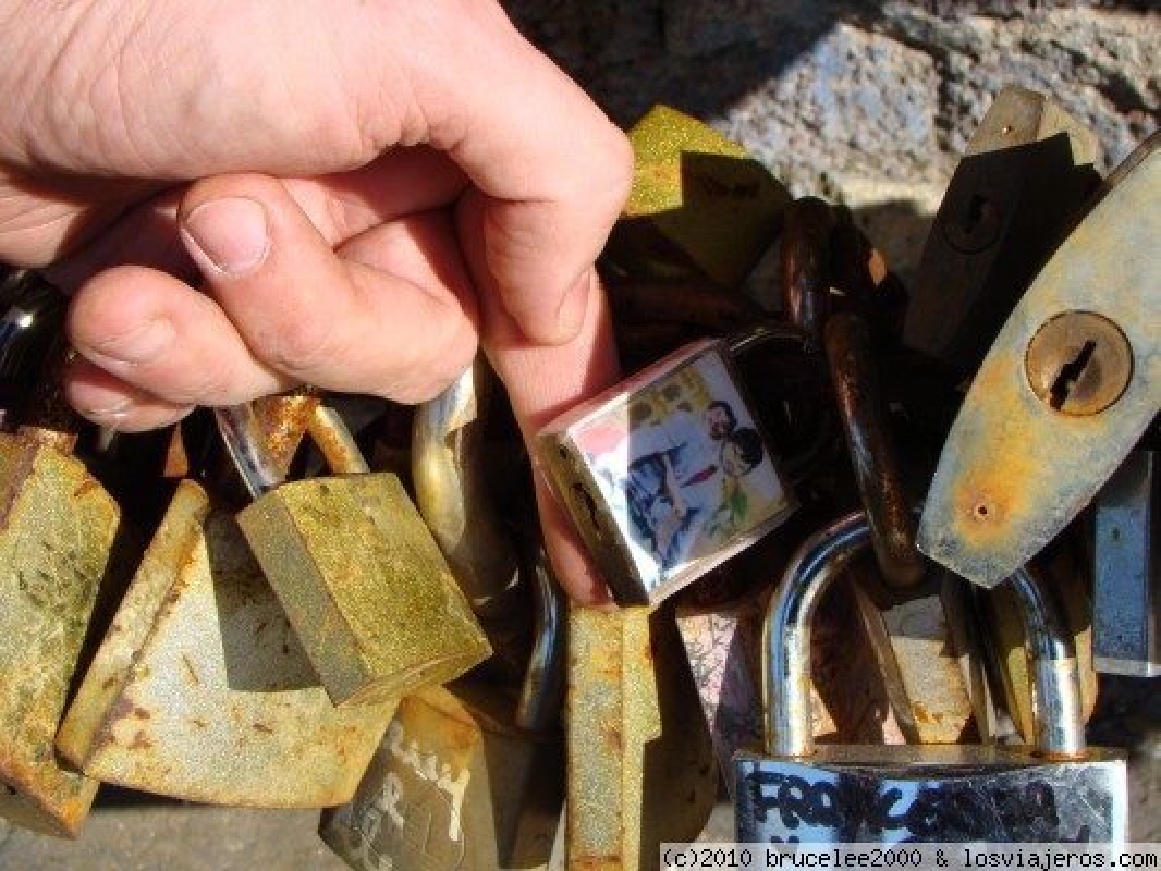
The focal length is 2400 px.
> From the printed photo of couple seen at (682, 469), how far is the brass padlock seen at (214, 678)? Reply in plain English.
~7.6 cm
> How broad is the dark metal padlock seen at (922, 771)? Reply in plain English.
Roughly 5.3 cm.
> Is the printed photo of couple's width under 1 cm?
No.
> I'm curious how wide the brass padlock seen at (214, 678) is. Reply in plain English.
4.3 cm
